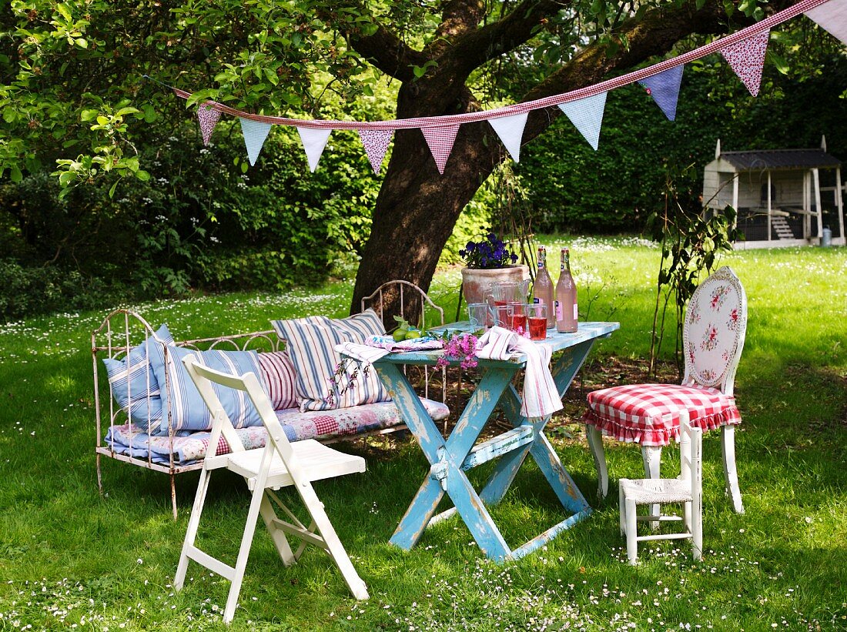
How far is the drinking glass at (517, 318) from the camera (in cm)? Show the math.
Opposite edges: (520, 301), (520, 334)
Actual size ≈ 14.1 cm
Size in pixels = 334 - 301 = 33 px
Focal length ≈ 830 px
Depth = focal length × actual size / size in pixels = 830 × 14.1 / 33 = 354.6 cm
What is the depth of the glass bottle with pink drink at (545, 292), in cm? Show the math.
Opposite edges: (541, 246), (547, 328)
Actual size ≈ 37.2 cm
Size in pixels = √((547 - 541)² + (328 - 246)²) = 82 px
Depth = focal length × actual size / size in pixels = 830 × 37.2 / 82 = 376.5 cm
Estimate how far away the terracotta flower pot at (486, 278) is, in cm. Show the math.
Opposite edges: (461, 281), (529, 277)
Actual size ≈ 34.2 cm
Size in pixels = √((529 - 461)² + (281 - 277)²) = 68 px
Depth = focal length × actual size / size in pixels = 830 × 34.2 / 68 = 417.4 cm
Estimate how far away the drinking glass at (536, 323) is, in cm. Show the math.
Opposite edges: (536, 302), (538, 340)
Actual size ≈ 16.2 cm
Size in pixels = √((538 - 536)² + (340 - 302)²) = 38 px
Depth = focal length × actual size / size in pixels = 830 × 16.2 / 38 = 353.8 cm
